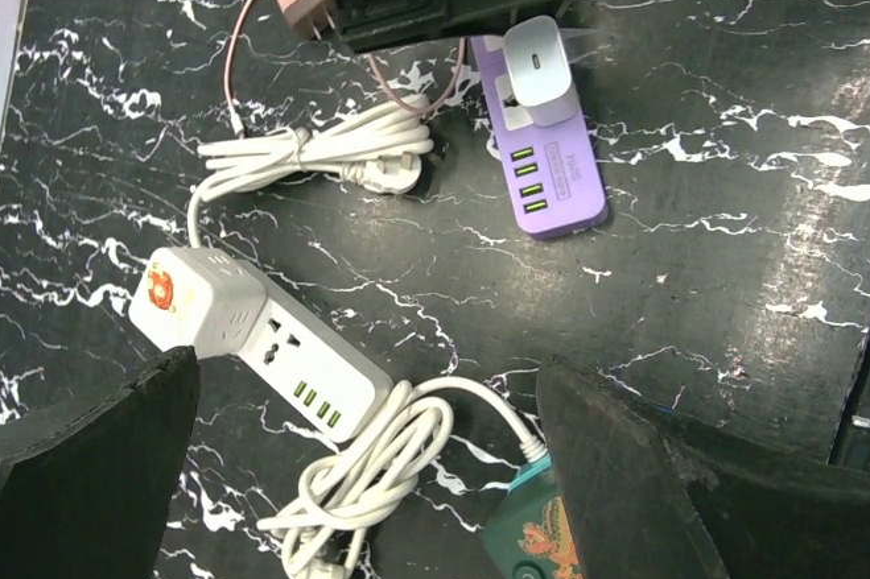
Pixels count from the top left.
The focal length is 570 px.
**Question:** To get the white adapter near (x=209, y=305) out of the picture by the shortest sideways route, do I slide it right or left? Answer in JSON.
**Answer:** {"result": "left"}

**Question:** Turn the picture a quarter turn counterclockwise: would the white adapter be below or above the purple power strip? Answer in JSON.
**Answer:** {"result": "below"}

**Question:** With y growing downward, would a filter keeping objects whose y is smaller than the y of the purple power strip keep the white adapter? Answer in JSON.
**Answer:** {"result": "no"}

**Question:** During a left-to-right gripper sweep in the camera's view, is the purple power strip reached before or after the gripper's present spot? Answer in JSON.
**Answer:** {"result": "after"}

